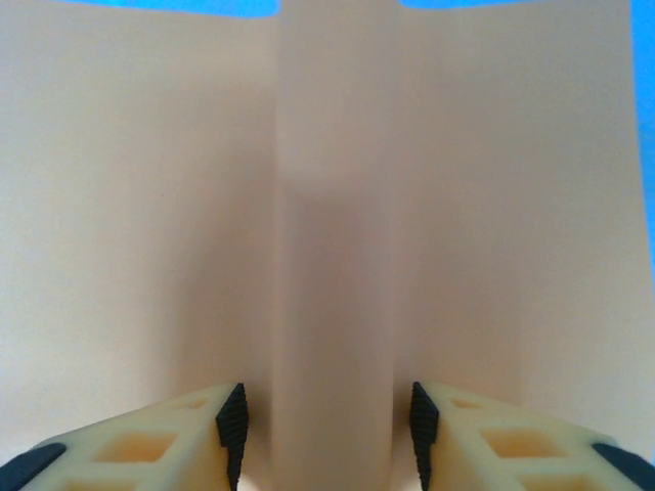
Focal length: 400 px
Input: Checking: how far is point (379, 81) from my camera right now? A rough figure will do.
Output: I'd estimate 3 in.
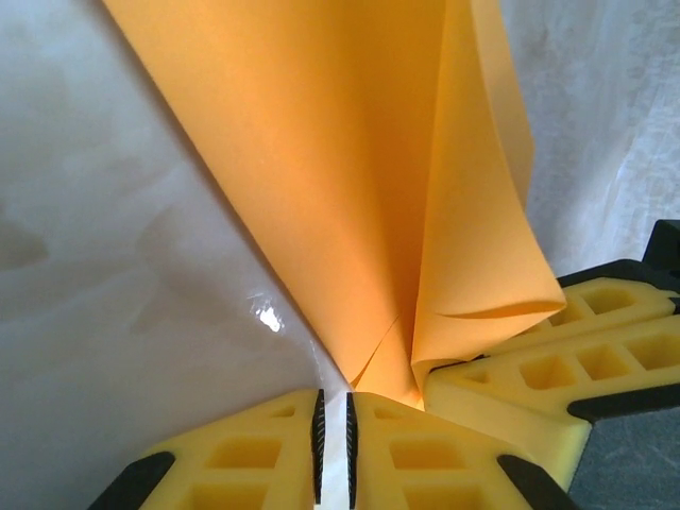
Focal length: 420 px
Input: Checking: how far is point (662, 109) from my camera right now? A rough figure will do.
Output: I'd estimate 10 in.
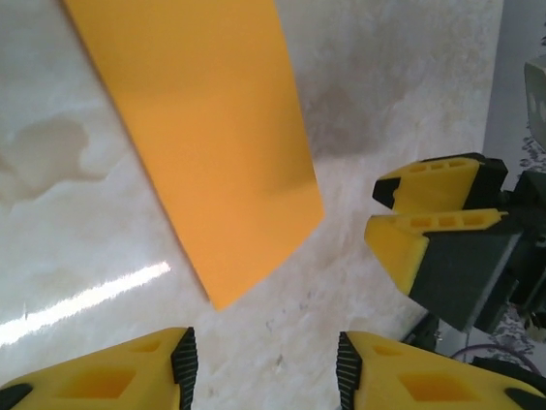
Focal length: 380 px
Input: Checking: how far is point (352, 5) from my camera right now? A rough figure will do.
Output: I'd estimate 10 in.
